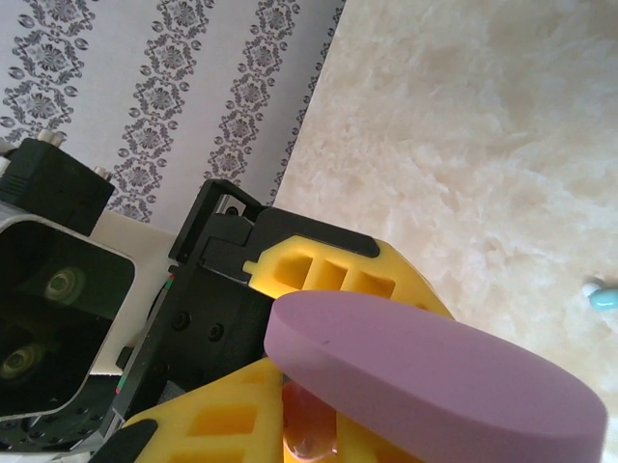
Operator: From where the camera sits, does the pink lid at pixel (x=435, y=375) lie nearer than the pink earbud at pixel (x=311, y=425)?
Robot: Yep.
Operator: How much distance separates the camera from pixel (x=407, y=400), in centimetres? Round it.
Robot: 5 centimetres.
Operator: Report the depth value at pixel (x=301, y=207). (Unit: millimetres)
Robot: Pixel (x=301, y=207) sits about 589 millimetres away.
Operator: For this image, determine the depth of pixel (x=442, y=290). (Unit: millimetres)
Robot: Depth: 391 millimetres.
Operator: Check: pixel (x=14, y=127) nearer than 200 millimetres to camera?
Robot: Nope.
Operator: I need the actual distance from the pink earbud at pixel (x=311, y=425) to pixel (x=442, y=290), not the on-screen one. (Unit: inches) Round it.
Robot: I'd say 14 inches.
